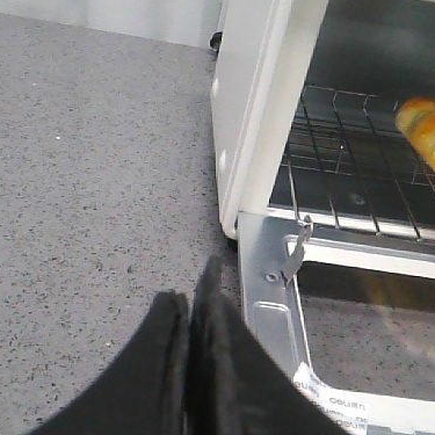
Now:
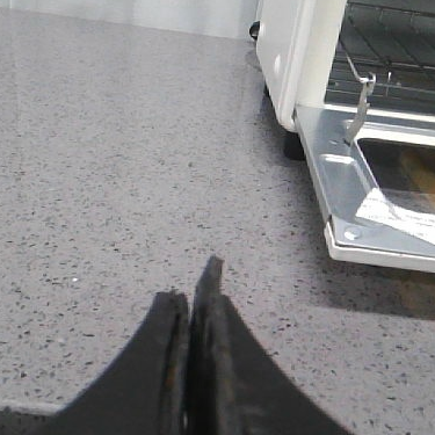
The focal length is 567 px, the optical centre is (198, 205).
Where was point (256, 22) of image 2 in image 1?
[218, 34]
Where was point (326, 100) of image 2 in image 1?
[272, 200]
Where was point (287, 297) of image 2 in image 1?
out of view
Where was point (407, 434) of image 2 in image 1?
out of view
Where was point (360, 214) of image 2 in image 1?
hidden
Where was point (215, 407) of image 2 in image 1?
on the gripper
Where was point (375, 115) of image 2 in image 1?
[318, 224]
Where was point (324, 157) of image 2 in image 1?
[257, 304]
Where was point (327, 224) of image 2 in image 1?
hidden
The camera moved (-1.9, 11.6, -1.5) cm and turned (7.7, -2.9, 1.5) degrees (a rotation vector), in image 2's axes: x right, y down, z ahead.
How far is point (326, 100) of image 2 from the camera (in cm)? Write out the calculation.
In image 1: (272, 200)
Lens distortion: small
Corrected for the turn = (272, 200) rotated by (-7.7, 2.9, -1.5) degrees = (303, 274)
Disparity in y = 274 − 100 = 174 px
Pixels from centre = 274 − 205 = 69 px
Depth = (focal length × move down − pixels from centre × move ahead) ÷ disparity = (567 × 11.6 − 69 × (-1.5)) ÷ 174 = (6577.2 − (-103.5)) ÷ 174 = 6680.7 ÷ 174 = 38.4 cm
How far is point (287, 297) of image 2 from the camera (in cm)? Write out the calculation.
In image 1: out of view, so can't triangulate
Estimated depth ≈ 25.0 cm
